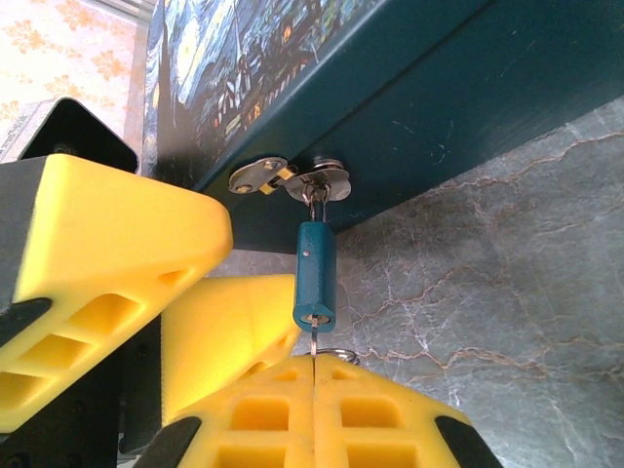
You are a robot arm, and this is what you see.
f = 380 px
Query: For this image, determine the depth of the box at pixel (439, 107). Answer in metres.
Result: approx. 0.089 metres
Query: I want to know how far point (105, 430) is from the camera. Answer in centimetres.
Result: approx. 12.2 centimetres
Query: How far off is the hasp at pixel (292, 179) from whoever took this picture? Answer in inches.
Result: approx. 4.1 inches
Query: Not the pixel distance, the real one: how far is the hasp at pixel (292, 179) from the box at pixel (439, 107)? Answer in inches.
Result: approx. 1.6 inches
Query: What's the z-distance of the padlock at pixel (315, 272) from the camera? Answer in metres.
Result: approx. 0.096 metres
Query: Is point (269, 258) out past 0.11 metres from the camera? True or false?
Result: true
